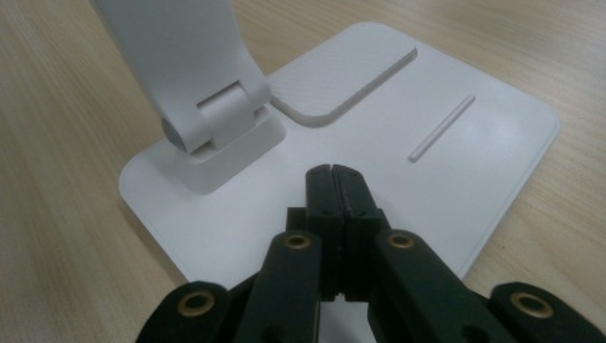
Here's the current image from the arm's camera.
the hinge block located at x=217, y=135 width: 0.016 metres
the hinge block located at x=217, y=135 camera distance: 0.107 metres
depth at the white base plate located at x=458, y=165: 0.127 metres
